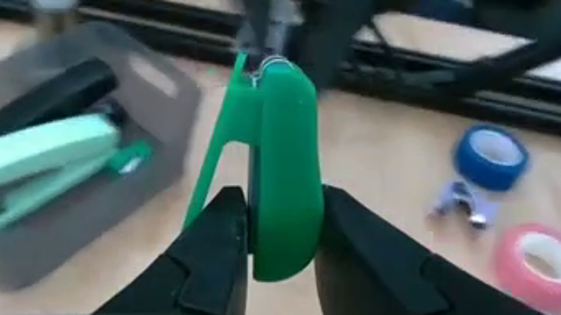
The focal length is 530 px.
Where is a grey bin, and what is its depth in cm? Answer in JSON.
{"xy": [17, 253], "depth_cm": 33.1}
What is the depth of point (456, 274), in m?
0.069
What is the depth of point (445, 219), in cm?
43.7
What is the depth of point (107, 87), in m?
0.441
